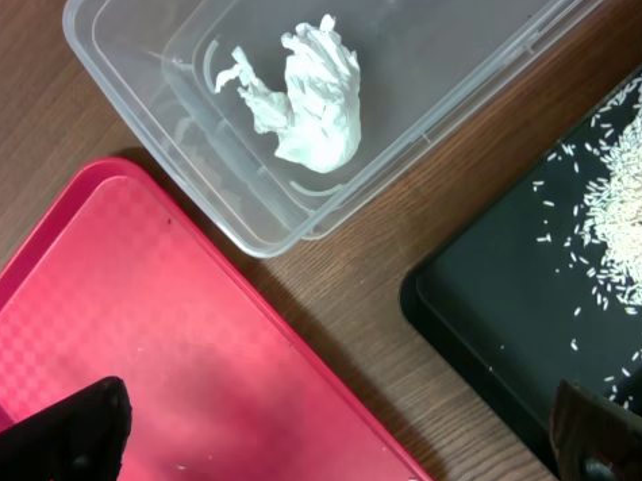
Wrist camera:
1. Depth-wise, the point at (449, 353) or the point at (31, 46): which comes first?
The point at (449, 353) is closer.
2. Depth-wise, the point at (296, 129) or the point at (404, 365): which comes first?
The point at (296, 129) is closer.
3. Depth-wise, the point at (296, 385) or the point at (550, 258): which comes first?
The point at (550, 258) is closer.
4. how far is it the point at (550, 258) to the point at (296, 129)
7.6 inches
5. Estimate, in the real 3D scene, the distance from the point at (449, 353) to the point at (377, 226).
The distance is about 4.1 inches.
6. Tell me how far into the scene the point at (377, 226) sits, measured from the camera.
I'd say 12.6 inches.
7. Estimate, in the real 3D scene, the distance from the point at (296, 385) to the point at (31, 46).
Around 14.2 inches.
